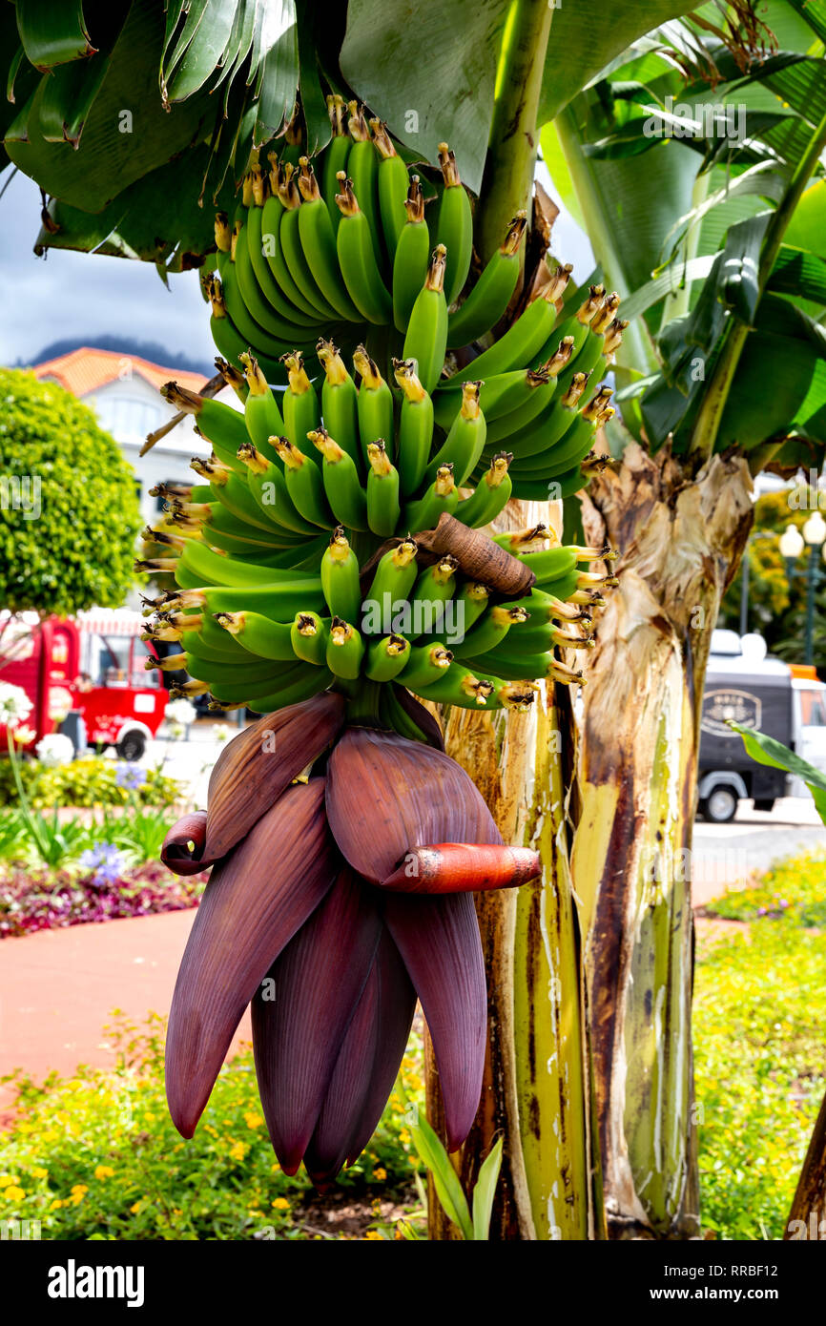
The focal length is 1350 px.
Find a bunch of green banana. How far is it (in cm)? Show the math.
Pixel: (359, 617)
Edges: (147, 605), (588, 632)
Apparent size = √((588 − 147)² + (632 − 605)²) = 442 px
True size ≈ 38.8 cm
Depth = focal length × true size ÷ apparent size = 1350 × 38.8 ÷ 442 = 118.5 cm
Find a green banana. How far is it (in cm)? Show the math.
Pixel: (454, 225)
Edges: (445, 143), (454, 302)
Apparent size = √((454 − 445)² + (302 − 143)²) = 159 px
True size ≈ 15.6 cm
Depth = focal length × true size ÷ apparent size = 1350 × 15.6 ÷ 159 = 132.5 cm
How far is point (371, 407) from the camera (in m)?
1.177
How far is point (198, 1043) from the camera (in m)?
1.012
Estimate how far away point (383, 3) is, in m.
1.359
